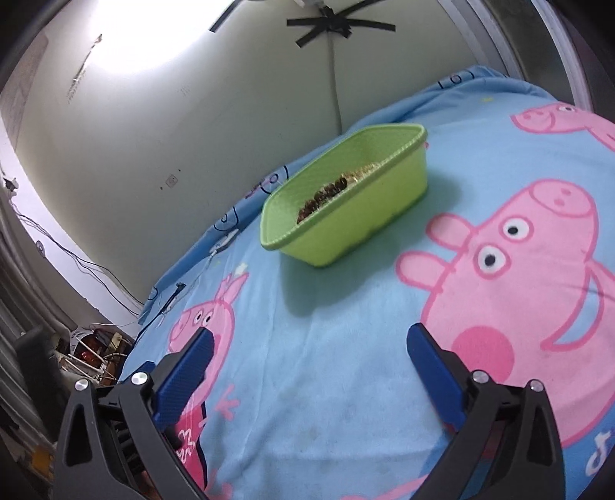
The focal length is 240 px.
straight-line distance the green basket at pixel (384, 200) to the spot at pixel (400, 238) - 3.2 cm
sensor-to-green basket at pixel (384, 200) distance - 17.3 cm
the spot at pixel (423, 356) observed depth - 9.1 cm
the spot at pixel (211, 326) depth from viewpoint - 28.6 cm
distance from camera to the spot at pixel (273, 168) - 47.1 cm
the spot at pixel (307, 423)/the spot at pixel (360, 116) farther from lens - the spot at pixel (360, 116)
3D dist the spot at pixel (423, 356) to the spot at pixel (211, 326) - 26.9 cm
